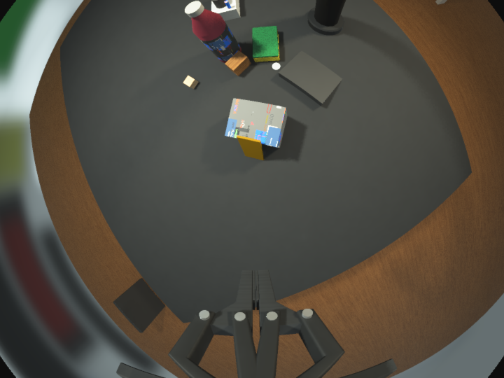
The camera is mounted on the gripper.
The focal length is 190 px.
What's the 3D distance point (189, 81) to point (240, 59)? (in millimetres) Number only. 138
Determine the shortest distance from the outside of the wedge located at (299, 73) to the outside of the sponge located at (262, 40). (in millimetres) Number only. 25
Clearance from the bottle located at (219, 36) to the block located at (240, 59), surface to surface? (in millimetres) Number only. 7
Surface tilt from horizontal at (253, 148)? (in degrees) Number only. 68
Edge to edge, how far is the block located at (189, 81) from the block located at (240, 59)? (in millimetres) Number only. 86
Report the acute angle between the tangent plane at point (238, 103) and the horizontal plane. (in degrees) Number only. 0
